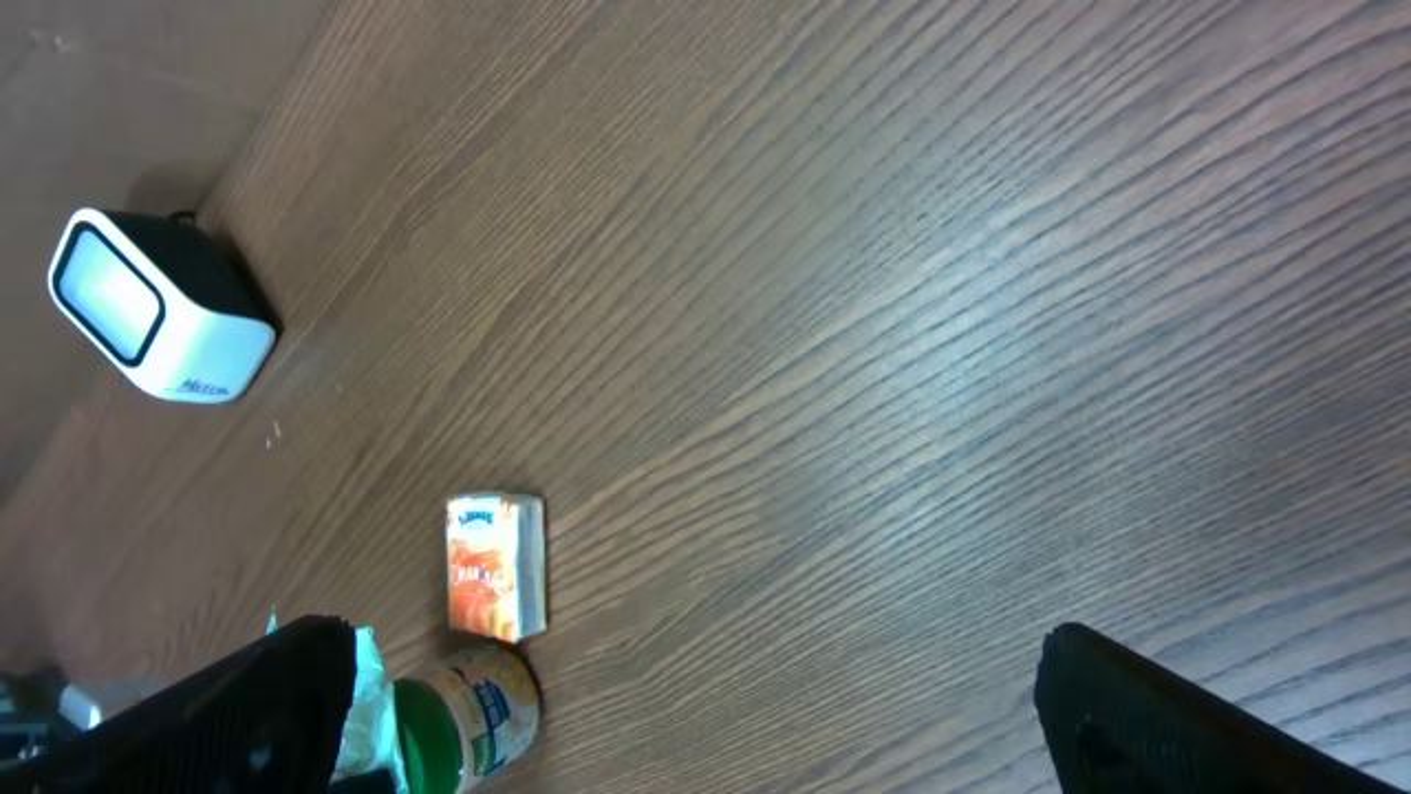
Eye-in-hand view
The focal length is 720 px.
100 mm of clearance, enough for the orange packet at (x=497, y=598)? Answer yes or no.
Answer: Yes
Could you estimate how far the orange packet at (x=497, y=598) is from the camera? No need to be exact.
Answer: 382 mm
